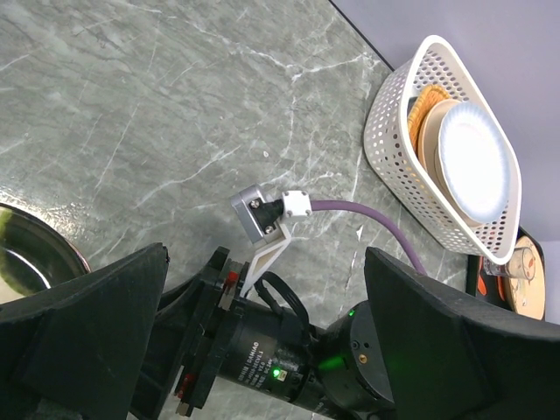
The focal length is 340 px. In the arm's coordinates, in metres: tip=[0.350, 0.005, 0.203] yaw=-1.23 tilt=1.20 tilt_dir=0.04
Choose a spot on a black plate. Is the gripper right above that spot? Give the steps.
Black plate: at (39, 260)
Spot straight below the gripper: (140, 267)
Gap right in the image: about -0.074 m
Gap up in the image: about 0.002 m
Image right, in the arm's axes = (cos(yaw), sin(yaw)) = (cos(-1.23), sin(-1.23)) = (0.334, -0.942)
Image up, in the arm's axes = (-sin(yaw), cos(yaw)) = (0.942, 0.334)
Move = gap right * image right + gap up * image up = -0.074 * (0.334, -0.942) + 0.002 * (0.942, 0.334) = (-0.023, 0.070) m
Target = tip + move = (0.350, 0.005) + (-0.023, 0.070) = (0.327, 0.075) m
Length of the move = sqrt((-0.023)^2 + 0.070^2) = 0.074 m
Lined up (within 0.02 m)? 0.074 >= 0.02, so no
